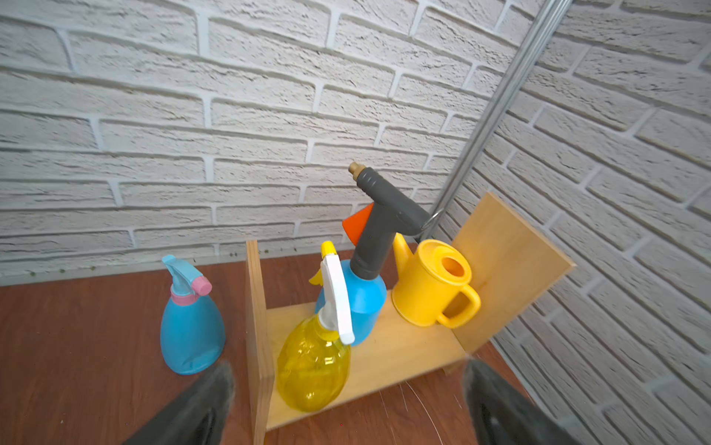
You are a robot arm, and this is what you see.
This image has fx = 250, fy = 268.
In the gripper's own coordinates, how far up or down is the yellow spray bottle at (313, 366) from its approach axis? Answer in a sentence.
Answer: For the arm to point straight at the yellow spray bottle at (313, 366), its up/down shift in the gripper frame is 15.8 cm down.
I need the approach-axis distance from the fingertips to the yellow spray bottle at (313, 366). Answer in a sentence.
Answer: The yellow spray bottle at (313, 366) lies ahead of the gripper tips, along the gripper axis, by 11.7 cm.
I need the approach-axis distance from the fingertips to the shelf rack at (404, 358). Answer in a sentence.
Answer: The shelf rack at (404, 358) lies ahead of the gripper tips, along the gripper axis, by 20.8 cm.
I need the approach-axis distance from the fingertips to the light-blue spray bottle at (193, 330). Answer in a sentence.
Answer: The light-blue spray bottle at (193, 330) lies ahead of the gripper tips, along the gripper axis, by 17.6 cm.
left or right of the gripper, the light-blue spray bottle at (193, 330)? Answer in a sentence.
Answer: In the photo, the light-blue spray bottle at (193, 330) is found to the left of the gripper.
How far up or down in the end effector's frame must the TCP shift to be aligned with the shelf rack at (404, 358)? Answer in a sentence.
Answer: The up/down move of the end effector in its own frame that lines it up with the shelf rack at (404, 358) is 26.5 cm down.
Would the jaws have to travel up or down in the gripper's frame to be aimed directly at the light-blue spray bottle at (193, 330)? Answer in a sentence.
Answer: In the gripper frame, pointing straight at the light-blue spray bottle at (193, 330) requires the gripper to move down.
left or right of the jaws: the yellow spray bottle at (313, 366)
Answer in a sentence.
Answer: To bring the tool in line with the yellow spray bottle at (313, 366), nudge it left.
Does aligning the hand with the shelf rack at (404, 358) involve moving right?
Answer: yes
